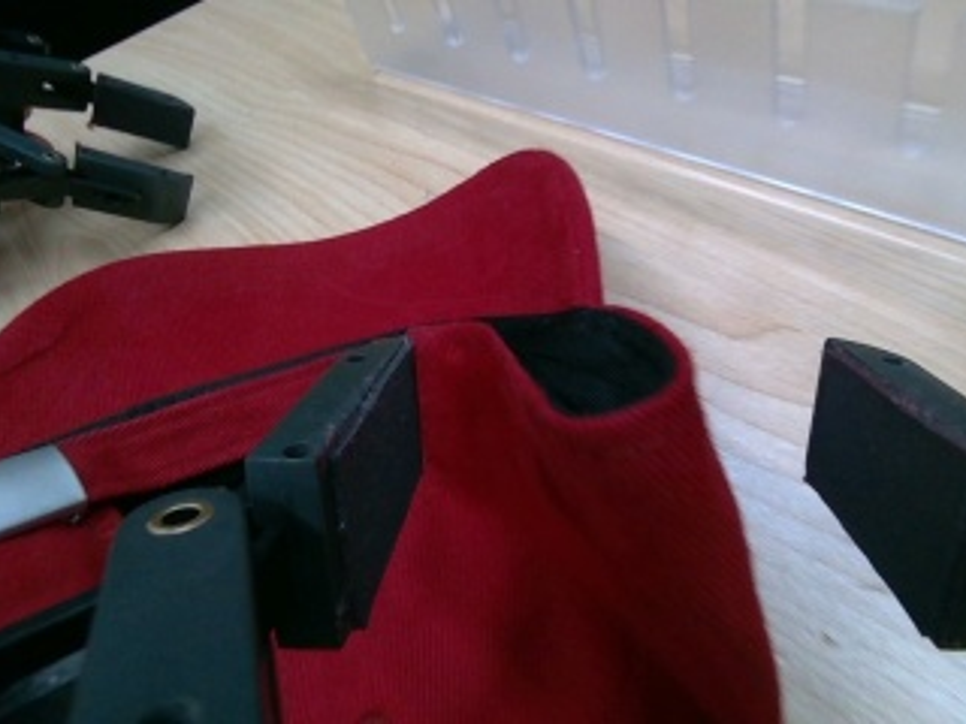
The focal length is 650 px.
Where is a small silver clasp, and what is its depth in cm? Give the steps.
Location: (10, 493)
Edges: (1, 458), (23, 528)
Size in the image = √((23 − 1)² + (528 − 458)²) = 73 px
Actual size ≈ 1.9 cm
Distance = focal length × actual size / size in the image = 650 × 1.9 / 73 = 16.9 cm
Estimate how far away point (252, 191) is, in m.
0.287
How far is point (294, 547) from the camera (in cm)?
6.7
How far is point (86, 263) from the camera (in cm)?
27.3
